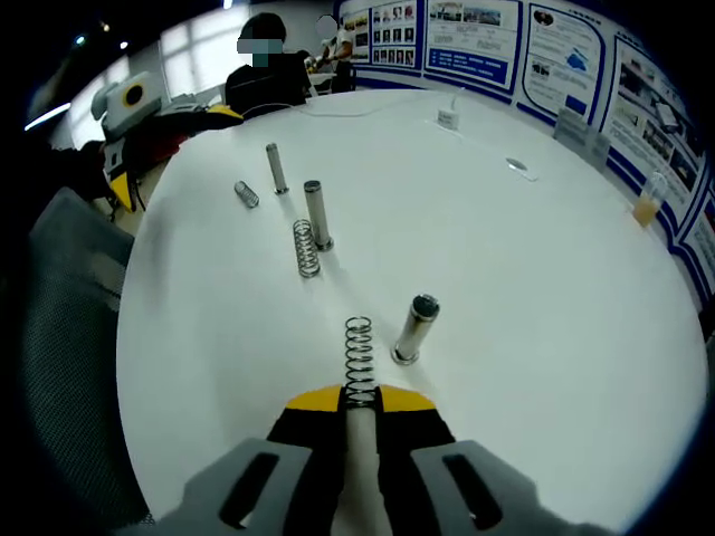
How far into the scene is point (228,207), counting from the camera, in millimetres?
Its depth is about 231 millimetres.
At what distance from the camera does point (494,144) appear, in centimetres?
35.9 centimetres or so.
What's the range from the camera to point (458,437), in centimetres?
Depth: 10.1 centimetres.
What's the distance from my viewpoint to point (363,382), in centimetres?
About 12.4 centimetres from the camera.
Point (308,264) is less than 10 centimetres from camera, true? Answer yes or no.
No
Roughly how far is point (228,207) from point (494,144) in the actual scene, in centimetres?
It's about 47.1 centimetres.
